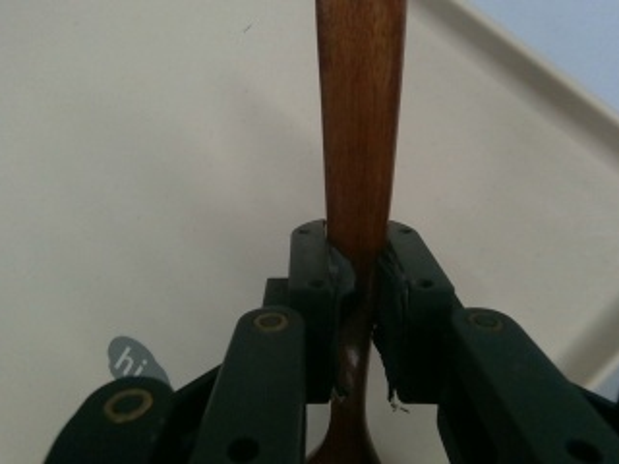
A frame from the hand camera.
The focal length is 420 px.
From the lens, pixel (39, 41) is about 18 centimeters away.
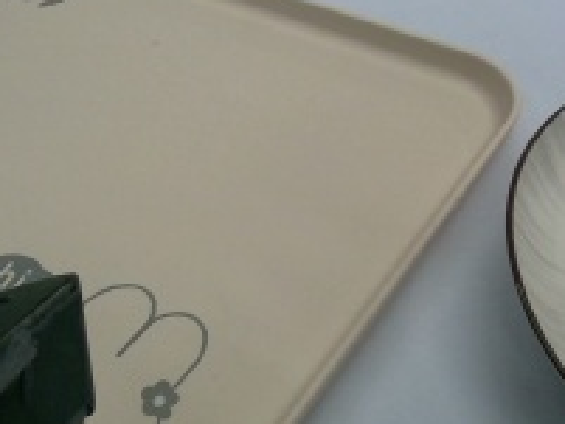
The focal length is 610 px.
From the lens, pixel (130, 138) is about 26 centimeters away.
